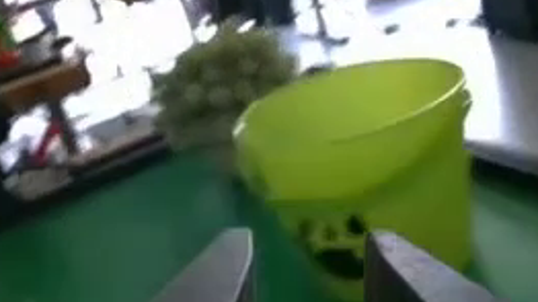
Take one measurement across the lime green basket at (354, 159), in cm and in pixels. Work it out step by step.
Physical size ≈ 10.7 cm
Edge pixels: (271, 205), (465, 152)
Size in the image = sqrt((465 - 271)^2 + (205 - 152)^2) = 201 px
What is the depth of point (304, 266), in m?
0.453
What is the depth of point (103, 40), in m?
3.326
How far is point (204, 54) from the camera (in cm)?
59.7
